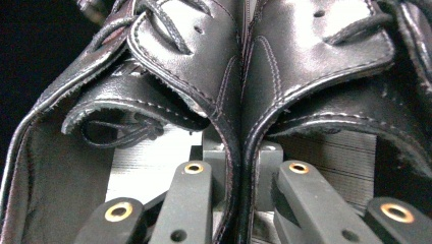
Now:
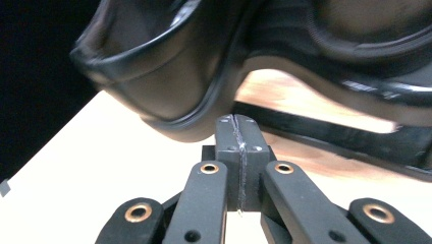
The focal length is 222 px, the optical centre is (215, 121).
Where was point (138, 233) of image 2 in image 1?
on the gripper
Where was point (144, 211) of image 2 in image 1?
on the gripper
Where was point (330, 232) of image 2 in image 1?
on the gripper
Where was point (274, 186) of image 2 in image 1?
on the gripper
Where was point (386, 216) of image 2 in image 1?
on the gripper
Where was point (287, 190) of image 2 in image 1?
on the gripper
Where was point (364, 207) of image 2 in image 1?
on the gripper
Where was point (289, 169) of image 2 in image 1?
on the gripper
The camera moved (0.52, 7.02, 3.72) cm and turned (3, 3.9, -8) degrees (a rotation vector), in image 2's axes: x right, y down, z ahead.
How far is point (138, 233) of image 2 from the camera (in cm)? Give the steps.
Match in image 1: it moves with the camera, so can't triangulate
Depth by eye ~ 4.9 cm
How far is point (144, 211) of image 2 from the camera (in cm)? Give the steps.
Match in image 1: it moves with the camera, so can't triangulate
Depth by eye ~ 5.8 cm
